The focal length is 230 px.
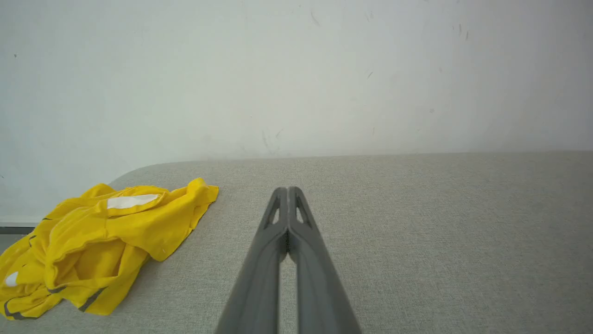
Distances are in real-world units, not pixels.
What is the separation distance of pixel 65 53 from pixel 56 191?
1.565 feet

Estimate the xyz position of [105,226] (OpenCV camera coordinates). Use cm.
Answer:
(-19.4, 6.7, 22.7)

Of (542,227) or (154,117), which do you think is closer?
(542,227)

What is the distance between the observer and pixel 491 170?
37.5cm

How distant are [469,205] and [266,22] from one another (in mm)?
454

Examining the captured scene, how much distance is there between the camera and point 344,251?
0.822 feet

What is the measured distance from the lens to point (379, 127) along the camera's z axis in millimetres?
546

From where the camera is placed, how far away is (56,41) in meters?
0.450

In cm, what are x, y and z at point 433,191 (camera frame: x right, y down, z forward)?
(20.1, 4.5, 33.3)

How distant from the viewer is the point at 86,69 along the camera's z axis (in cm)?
48.5

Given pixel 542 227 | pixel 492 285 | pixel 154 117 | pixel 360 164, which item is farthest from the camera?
pixel 154 117

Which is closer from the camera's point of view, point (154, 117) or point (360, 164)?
point (360, 164)

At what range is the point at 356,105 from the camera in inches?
20.47

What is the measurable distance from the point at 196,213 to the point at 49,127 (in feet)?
1.928

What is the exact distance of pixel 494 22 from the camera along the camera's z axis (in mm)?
417

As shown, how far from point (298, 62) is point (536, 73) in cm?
51.0

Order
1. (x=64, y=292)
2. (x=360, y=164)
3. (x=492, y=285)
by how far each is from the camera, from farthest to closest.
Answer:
(x=360, y=164) > (x=492, y=285) > (x=64, y=292)

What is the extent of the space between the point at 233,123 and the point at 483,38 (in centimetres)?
55.2

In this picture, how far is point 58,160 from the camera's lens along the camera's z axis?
2.044ft

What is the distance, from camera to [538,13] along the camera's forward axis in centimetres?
40.3

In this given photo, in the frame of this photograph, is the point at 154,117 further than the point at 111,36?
Yes

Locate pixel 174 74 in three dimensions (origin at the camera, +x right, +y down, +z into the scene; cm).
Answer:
(-26.1, -18.6, 49.1)

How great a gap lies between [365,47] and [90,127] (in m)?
0.685
